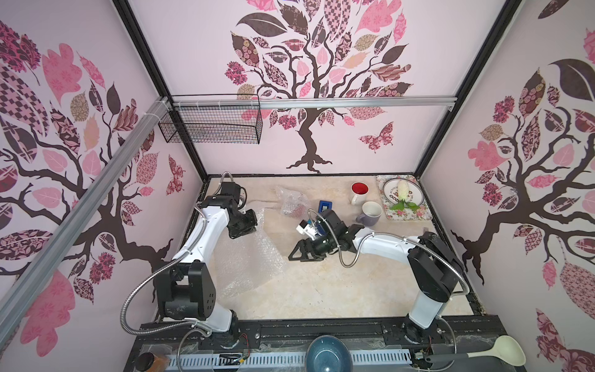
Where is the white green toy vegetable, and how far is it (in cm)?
(403, 187), 112.7 cm
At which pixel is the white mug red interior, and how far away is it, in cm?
(359, 190), 107.5 cm
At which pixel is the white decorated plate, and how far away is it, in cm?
(416, 194), 112.9 cm
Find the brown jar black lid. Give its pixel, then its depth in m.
(150, 362), 0.627 m
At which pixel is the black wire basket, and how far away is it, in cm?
(238, 119), 96.6 cm
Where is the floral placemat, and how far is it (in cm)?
(423, 212), 107.1 cm
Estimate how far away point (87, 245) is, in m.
0.59
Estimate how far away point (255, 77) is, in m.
0.88
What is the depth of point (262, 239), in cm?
81.4
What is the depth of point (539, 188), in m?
0.64
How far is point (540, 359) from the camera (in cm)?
65.3
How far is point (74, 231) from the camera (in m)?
0.52
